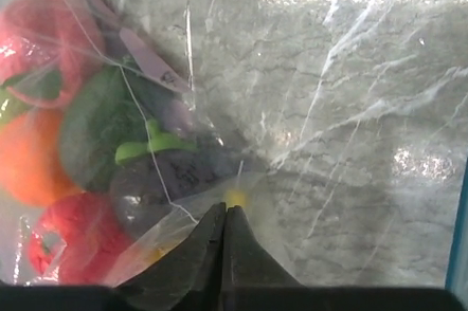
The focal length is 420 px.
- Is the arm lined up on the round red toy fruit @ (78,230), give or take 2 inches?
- no
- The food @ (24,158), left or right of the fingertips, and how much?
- left: 5.4 inches
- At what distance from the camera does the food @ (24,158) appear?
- 10.7 inches
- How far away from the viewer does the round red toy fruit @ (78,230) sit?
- 9.9 inches
